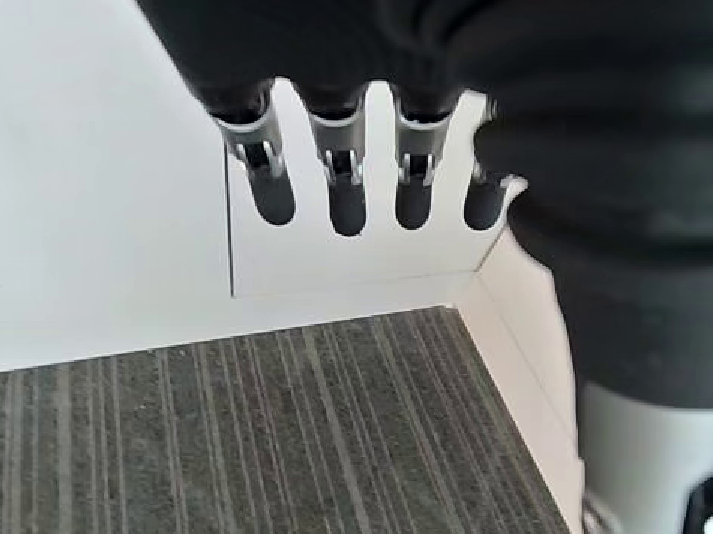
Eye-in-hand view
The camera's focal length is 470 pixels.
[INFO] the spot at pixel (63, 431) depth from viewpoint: 59.1 cm
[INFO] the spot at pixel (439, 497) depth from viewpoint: 59.7 cm
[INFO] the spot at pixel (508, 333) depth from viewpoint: 69.2 cm
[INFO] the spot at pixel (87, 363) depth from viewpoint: 65.3 cm
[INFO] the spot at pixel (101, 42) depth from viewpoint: 37.6 cm
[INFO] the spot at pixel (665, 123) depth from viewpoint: 3.9 cm
